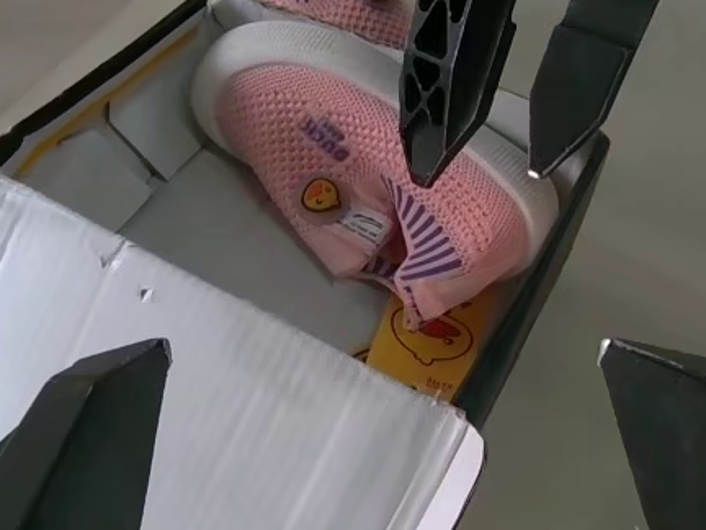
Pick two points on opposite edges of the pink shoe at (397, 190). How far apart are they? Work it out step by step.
Actual size ~ 15.3 cm
Endpoints: (206, 55), (514, 273)
Size in pixels = sqrt((514 - 206)**2 + (273 - 55)**2) = 377 px
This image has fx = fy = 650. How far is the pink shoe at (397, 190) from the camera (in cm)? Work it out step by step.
Depth = focal length * actual size / size in pixels = 650 * 15.3 / 377 = 26.4 cm
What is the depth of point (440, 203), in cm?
23.5
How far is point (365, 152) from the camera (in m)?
0.247
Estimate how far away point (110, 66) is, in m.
0.245
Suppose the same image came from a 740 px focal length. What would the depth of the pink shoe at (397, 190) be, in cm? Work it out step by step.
Depth = focal length * actual size / size in pixels = 740 * 15.3 / 377 = 30.0 cm
